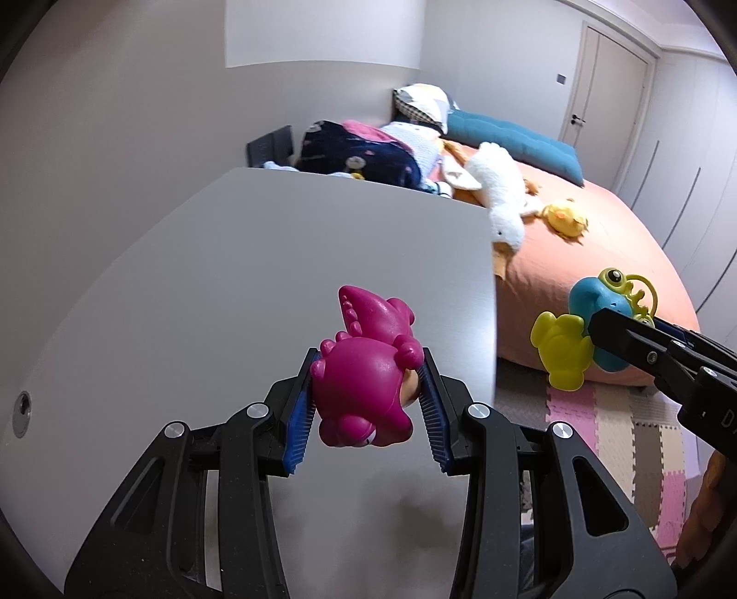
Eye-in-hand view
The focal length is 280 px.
Question: How far from the camera would you say the grey table seen at (277, 277) is (m)?
Answer: 0.281

Question: How far from the camera would you say the glossy magenta dinosaur toy seen at (364, 383) is (m)?
Answer: 0.084

Question: How far from the camera would you say the point at (447, 247) is (m)?
Answer: 0.338

Question: How far from the camera would you say the point at (541, 328) is (m)?
Answer: 0.155

Question: How far from the camera would you say the point at (349, 238) is (m)?
Answer: 0.335

